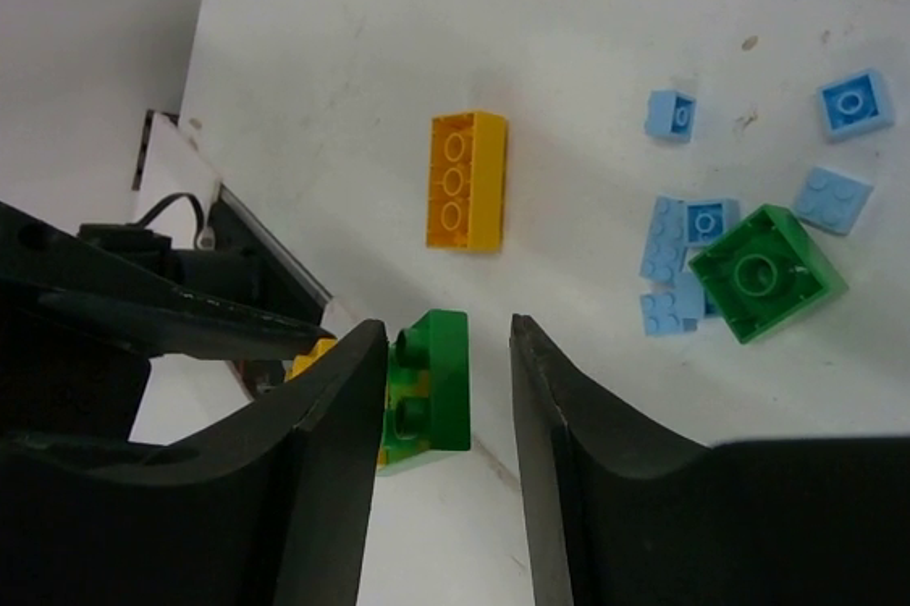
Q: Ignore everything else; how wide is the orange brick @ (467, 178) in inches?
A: Approximately 1.5 inches.
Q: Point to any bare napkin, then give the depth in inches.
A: This photo doesn't show any bare napkin.
